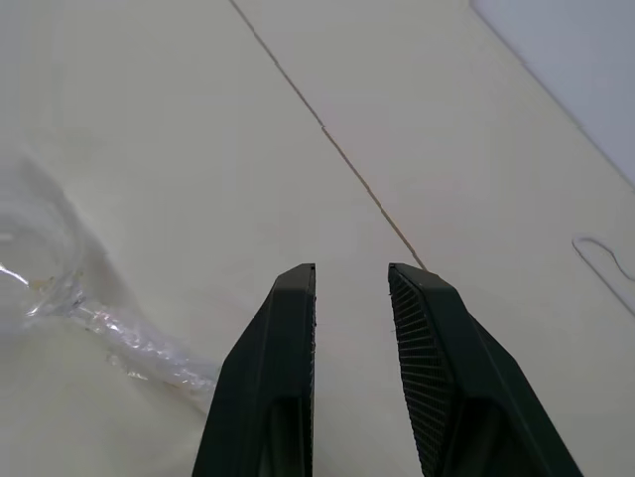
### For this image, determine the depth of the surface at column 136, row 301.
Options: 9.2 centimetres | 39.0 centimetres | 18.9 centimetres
18.9 centimetres

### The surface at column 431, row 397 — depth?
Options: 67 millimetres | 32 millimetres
67 millimetres

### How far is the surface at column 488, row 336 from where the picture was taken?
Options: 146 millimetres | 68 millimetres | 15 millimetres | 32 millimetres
68 millimetres

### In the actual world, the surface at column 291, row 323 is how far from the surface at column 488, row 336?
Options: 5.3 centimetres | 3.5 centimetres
3.5 centimetres

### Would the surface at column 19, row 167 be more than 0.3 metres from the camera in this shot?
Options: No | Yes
No

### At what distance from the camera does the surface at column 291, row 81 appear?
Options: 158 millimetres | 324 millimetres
324 millimetres

